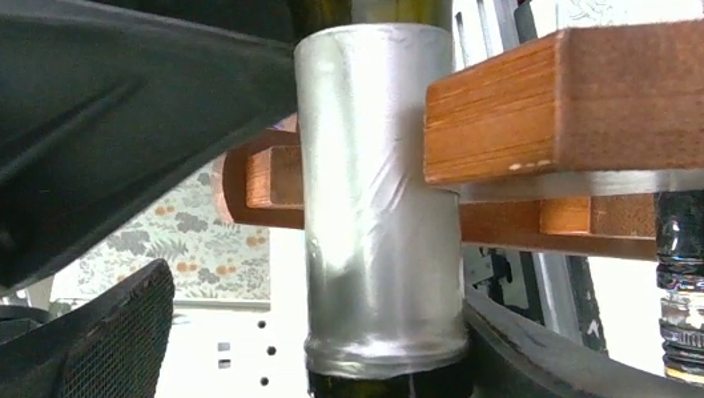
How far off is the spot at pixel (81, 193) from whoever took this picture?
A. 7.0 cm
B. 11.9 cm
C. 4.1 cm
B
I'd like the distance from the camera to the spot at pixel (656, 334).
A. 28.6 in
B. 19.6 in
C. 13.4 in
C
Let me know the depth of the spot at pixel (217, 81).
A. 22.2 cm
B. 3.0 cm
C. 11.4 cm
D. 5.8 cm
C
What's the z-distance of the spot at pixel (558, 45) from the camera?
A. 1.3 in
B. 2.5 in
B
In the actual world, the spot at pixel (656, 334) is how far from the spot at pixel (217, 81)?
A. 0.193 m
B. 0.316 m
B
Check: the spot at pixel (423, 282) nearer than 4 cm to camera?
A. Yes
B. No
B
